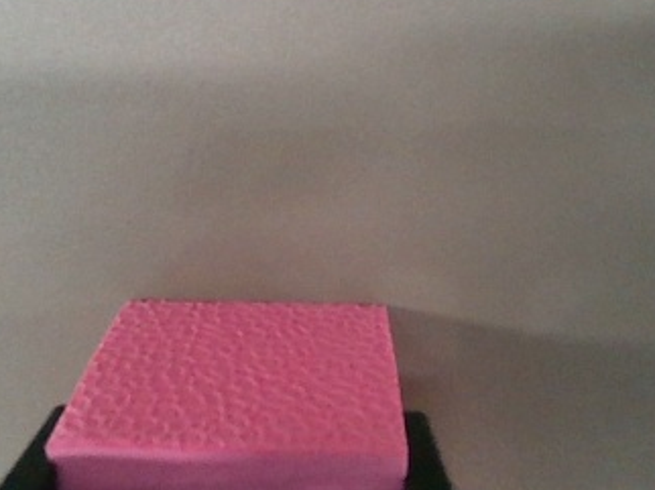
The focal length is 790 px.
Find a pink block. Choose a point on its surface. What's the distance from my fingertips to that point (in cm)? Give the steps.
Where the fingertips would meet: at (239, 471), depth ≈ 16.4 cm
Pink block: at (226, 448), depth ≈ 12.8 cm
Ahead = object depth − fingertip depth = 12.8 − 16.4 = -3.6 cm
Right of the fingertips ≈ 0.0 cm
Down from the fingertips ≈ -1.8 cm
Straight-line distance = √(ahead² + right² + down²) = √((-3.6)² + 0.0² + (-1.8)²) = 4.0 cm
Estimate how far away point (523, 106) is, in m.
0.161
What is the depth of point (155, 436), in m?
0.131
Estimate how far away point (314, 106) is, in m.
0.164
